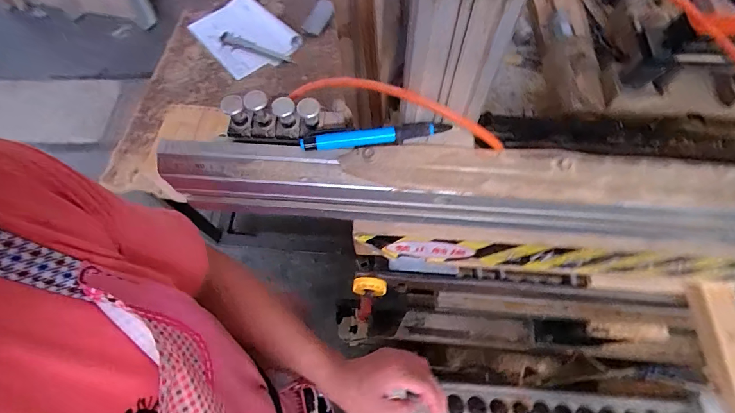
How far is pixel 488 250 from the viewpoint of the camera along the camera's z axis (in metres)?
0.42

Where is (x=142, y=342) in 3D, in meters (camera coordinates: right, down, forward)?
(-0.140, 0.084, 0.224)

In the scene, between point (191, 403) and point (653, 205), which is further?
point (653, 205)

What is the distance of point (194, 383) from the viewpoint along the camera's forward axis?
21.7cm

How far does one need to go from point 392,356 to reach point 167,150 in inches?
12.64

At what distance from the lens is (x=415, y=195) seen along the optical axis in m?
0.31

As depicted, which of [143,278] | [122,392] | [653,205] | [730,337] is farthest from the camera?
[730,337]

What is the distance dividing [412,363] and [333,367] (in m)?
0.09

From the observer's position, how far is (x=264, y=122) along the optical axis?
29.9 centimetres

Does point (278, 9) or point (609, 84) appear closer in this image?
point (609, 84)

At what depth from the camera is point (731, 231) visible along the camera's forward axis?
326 millimetres

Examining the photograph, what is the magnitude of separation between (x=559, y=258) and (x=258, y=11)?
98.1 centimetres

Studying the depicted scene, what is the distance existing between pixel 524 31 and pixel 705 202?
26.19 inches

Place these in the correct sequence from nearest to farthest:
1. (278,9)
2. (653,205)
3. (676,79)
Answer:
(653,205) → (676,79) → (278,9)

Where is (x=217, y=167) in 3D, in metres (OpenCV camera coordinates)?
(-0.126, -0.033, 0.303)

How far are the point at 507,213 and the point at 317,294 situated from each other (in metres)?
1.17

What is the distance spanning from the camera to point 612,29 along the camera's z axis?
2.316 ft

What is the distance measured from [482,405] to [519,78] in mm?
662

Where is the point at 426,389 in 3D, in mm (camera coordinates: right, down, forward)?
(66, 205, 402)

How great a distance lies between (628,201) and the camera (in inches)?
11.28

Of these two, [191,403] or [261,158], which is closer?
[191,403]

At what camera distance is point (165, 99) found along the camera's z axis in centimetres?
94.1

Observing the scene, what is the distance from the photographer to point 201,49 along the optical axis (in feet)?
3.12
